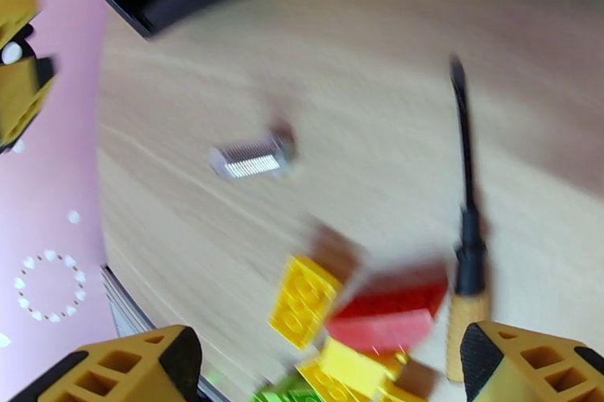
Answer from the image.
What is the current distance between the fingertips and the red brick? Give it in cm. 7 centimetres
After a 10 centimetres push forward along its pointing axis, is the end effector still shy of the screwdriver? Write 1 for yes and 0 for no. 0
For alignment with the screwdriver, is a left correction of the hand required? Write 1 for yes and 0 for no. 0
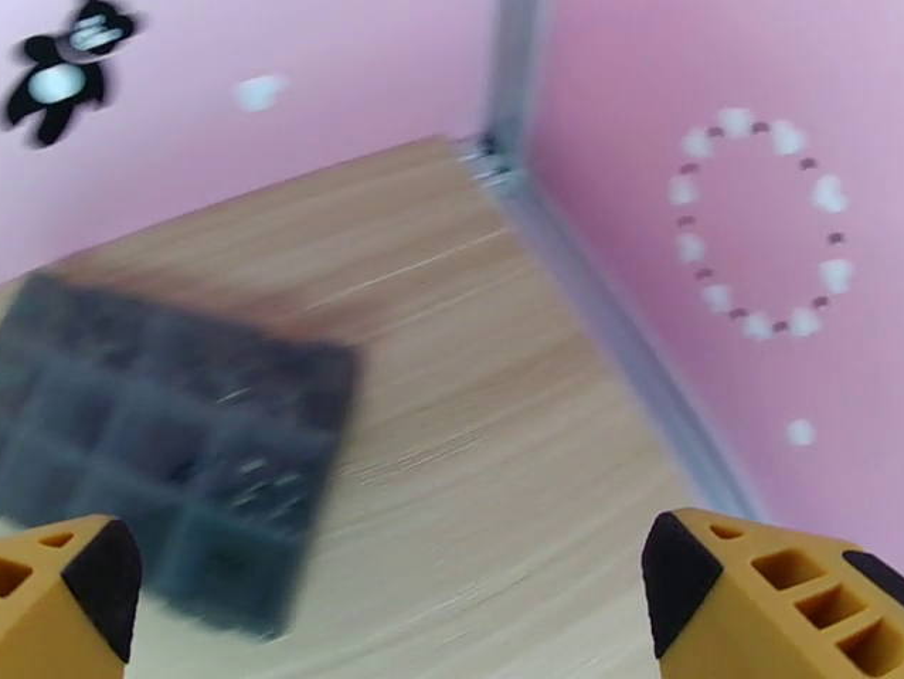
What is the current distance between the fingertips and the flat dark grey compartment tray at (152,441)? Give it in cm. 31 centimetres
